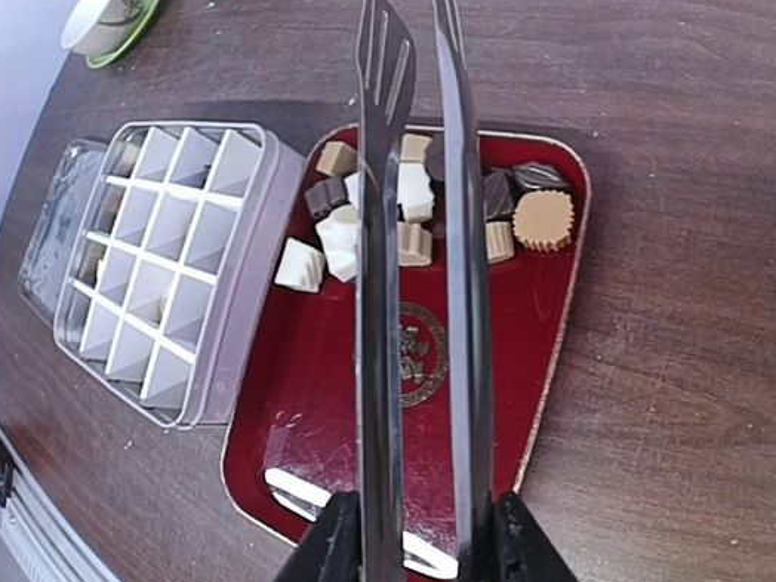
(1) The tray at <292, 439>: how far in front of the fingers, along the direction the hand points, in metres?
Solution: About 0.140 metres.
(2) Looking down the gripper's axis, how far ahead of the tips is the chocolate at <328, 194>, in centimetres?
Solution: About 20.4 centimetres.
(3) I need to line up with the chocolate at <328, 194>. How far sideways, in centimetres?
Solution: Left by 5.2 centimetres.
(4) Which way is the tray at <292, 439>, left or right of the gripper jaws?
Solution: Left.
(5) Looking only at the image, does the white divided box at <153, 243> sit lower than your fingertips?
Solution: No.
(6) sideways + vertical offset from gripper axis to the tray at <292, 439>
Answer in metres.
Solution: Left by 0.074 metres; down by 0.125 metres.
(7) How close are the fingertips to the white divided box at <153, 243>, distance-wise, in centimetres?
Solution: About 27.8 centimetres.
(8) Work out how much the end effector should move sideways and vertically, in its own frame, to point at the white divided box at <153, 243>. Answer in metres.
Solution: Left by 0.176 metres; down by 0.034 metres.
